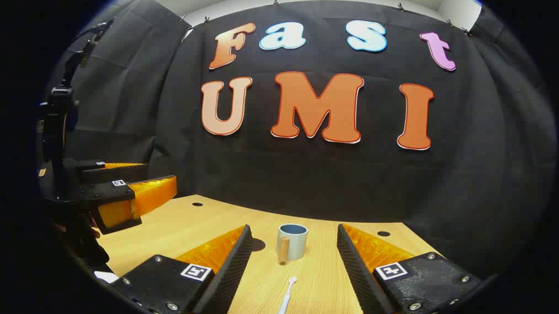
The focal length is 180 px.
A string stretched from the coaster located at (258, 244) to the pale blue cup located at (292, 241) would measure 128 mm.
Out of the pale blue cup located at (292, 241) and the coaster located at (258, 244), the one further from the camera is the coaster.
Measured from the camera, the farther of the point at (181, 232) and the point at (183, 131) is the point at (183, 131).
